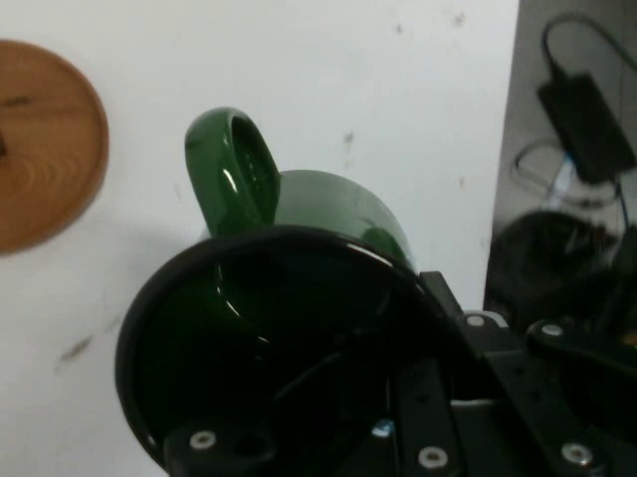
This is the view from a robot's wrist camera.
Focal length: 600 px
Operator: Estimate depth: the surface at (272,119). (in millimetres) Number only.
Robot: 410
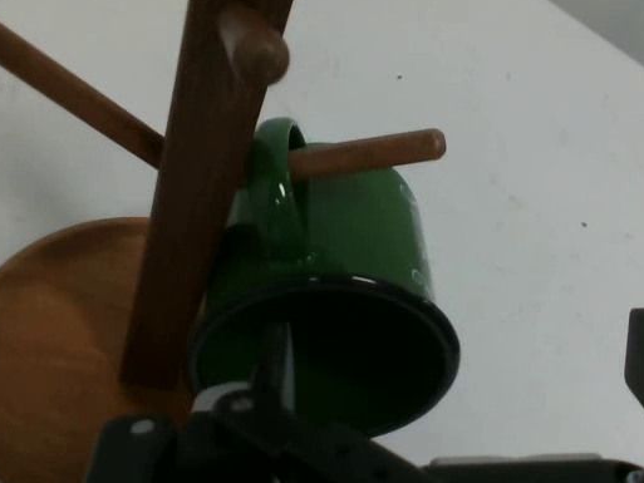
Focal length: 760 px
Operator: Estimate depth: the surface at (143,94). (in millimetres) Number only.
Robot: 436
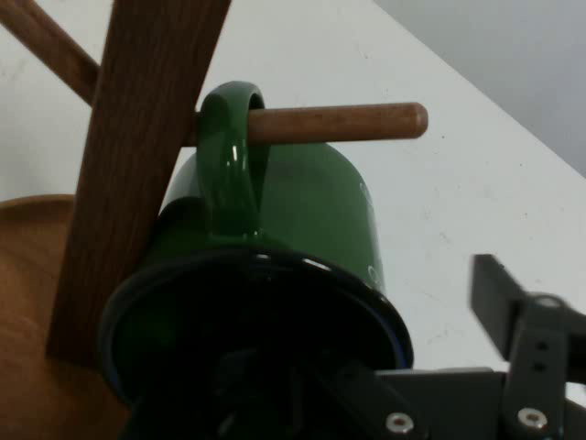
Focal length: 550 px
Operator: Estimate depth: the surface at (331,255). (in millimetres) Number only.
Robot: 145
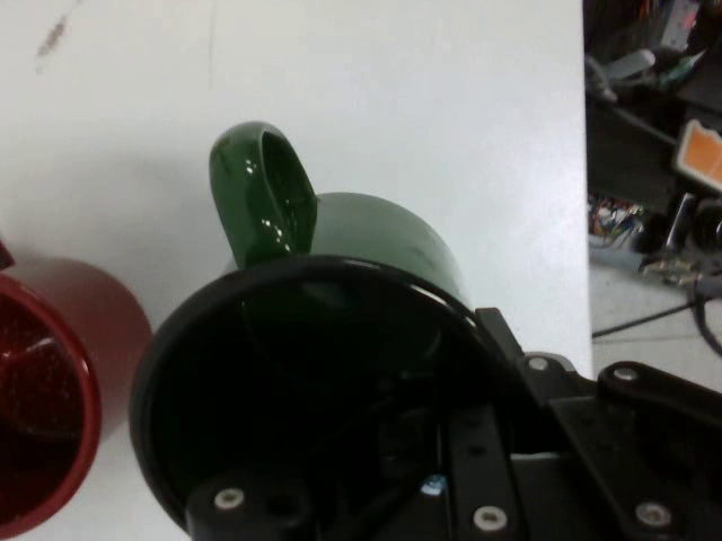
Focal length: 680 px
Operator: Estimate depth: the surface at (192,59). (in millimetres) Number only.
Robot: 311
